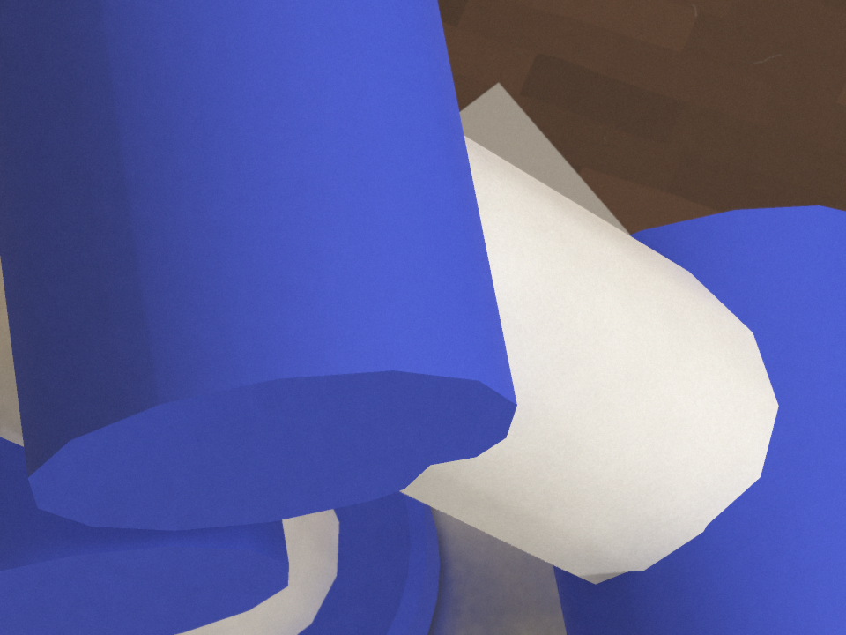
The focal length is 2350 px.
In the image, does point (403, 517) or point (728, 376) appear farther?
point (403, 517)

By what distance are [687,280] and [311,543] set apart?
18.1cm

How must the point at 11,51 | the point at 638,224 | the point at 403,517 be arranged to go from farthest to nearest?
1. the point at 638,224
2. the point at 403,517
3. the point at 11,51

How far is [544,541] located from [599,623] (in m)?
0.027

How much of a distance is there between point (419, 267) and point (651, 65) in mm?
347

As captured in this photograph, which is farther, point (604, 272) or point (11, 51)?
point (604, 272)

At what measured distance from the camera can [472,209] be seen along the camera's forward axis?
0.424 metres

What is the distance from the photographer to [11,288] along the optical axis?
41.3 cm

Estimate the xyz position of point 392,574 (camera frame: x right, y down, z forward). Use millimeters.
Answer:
(-9, 72, 656)

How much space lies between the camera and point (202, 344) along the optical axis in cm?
38.1

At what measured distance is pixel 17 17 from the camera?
1.360 ft

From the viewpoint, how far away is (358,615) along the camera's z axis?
0.654m

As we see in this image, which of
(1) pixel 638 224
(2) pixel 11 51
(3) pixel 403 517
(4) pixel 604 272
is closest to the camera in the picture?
(2) pixel 11 51

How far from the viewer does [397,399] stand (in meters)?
0.400

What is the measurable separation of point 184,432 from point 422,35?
86mm

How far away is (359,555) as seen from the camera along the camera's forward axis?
2.161 feet

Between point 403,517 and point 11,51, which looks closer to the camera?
point 11,51

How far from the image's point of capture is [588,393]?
44.3 cm

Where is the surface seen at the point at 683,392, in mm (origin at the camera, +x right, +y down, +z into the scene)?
(51, 15, 457)

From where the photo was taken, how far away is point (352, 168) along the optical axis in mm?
396

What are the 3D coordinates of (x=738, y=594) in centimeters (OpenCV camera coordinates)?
(6.2, 5.5, 46.3)

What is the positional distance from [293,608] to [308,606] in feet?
0.043

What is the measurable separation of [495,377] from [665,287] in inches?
2.69
